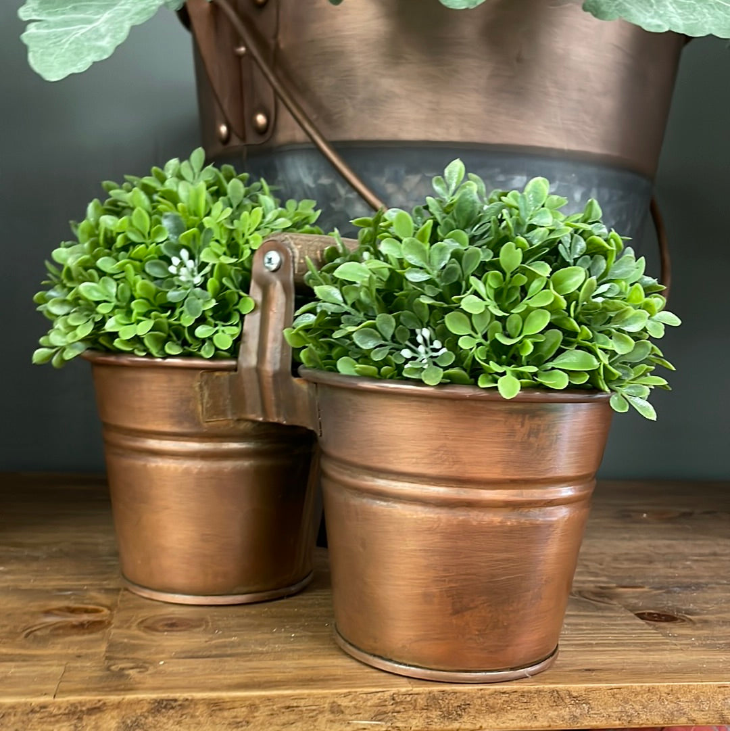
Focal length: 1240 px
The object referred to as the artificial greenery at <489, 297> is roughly 13.7 centimetres long.
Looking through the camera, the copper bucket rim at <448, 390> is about 44.3 centimetres away.
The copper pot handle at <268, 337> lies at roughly 52.3 centimetres from the camera.
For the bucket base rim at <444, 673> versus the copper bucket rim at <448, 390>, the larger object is the copper bucket rim.
